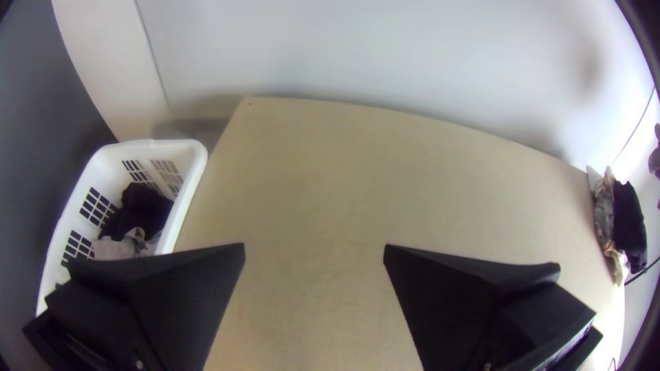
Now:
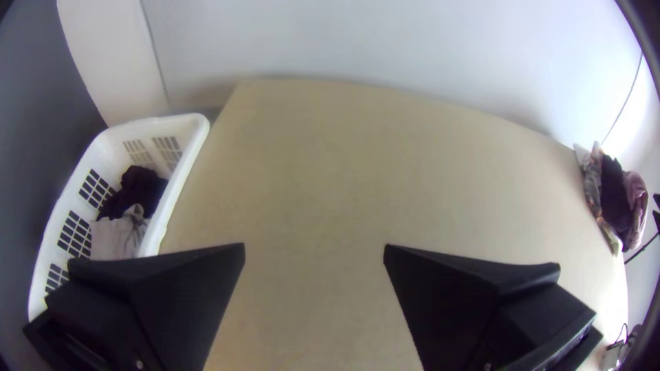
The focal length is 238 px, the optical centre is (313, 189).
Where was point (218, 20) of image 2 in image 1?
[218, 30]
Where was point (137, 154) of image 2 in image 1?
[136, 172]
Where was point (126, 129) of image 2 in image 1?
[123, 149]
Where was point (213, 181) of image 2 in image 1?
[211, 222]
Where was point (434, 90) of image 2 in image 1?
[448, 109]
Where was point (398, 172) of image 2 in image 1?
[405, 217]
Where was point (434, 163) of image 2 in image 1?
[444, 204]
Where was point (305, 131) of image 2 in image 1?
[308, 166]
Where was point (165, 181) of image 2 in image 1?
[168, 201]
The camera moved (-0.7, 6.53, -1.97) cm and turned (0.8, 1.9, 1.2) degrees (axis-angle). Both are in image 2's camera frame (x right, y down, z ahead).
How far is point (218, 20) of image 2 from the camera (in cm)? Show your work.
In image 1: (218, 30)
Lens distortion: too large to triangulate
Depth: about 46.7 cm
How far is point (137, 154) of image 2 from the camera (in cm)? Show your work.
In image 1: (136, 172)
Lens distortion: too large to triangulate
Depth: about 47.4 cm
